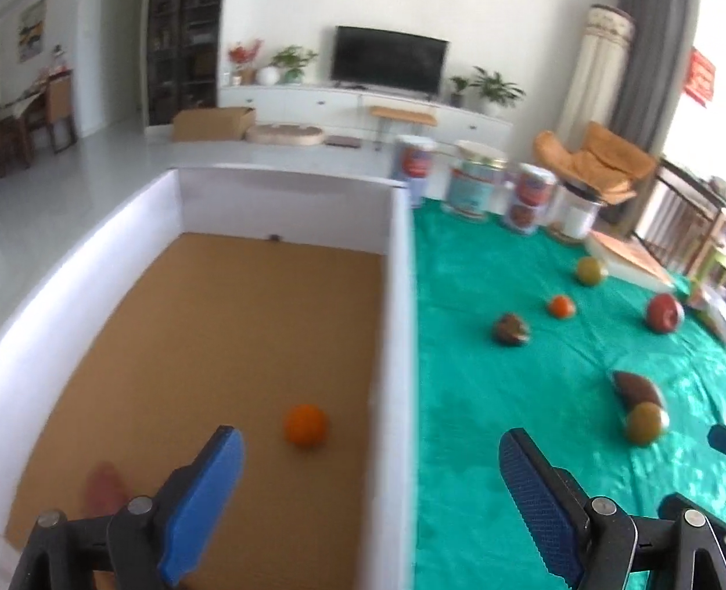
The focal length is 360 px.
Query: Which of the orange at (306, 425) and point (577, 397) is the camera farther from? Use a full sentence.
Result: Of the orange at (306, 425) and point (577, 397), the one sitting further away is point (577, 397).
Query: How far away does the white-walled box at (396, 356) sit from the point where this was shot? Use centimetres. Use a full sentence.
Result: From where the picture was taken, the white-walled box at (396, 356) is about 20.9 cm away.
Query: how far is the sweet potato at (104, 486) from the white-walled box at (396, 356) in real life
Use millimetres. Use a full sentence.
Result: The 3D distance between the white-walled box at (396, 356) and the sweet potato at (104, 486) comes to 232 mm.
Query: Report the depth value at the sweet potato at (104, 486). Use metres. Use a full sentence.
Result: The sweet potato at (104, 486) has a depth from the camera of 0.182 m.
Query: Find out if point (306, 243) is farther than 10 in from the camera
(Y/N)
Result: Y.
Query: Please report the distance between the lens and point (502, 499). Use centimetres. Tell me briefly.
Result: The range from the camera to point (502, 499) is 23.2 cm.
